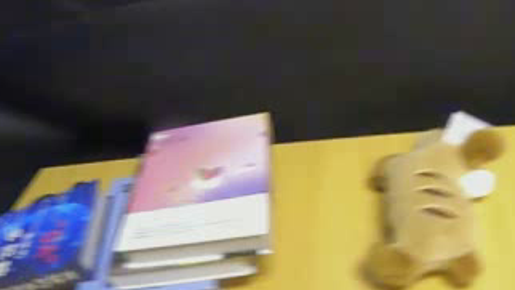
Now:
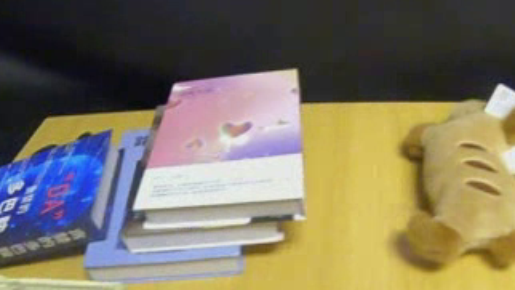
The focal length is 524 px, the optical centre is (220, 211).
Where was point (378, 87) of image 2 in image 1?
[345, 122]
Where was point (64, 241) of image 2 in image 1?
[58, 282]
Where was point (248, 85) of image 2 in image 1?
[220, 132]
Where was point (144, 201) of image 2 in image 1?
[126, 242]
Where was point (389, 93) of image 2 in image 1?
[356, 128]
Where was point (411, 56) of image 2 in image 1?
[378, 90]
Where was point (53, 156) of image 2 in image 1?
[47, 205]
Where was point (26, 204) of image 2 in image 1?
[24, 250]
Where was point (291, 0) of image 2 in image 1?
[258, 46]
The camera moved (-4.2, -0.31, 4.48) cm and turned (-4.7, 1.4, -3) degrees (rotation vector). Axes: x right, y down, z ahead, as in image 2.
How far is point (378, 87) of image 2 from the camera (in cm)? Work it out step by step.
Match in image 1: (345, 122)
Lens distortion: too large to triangulate
Estimated depth ≈ 73.6 cm
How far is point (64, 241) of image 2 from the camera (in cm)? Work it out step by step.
Match in image 1: (58, 282)
Lens distortion: too large to triangulate
Estimated depth ≈ 54.3 cm
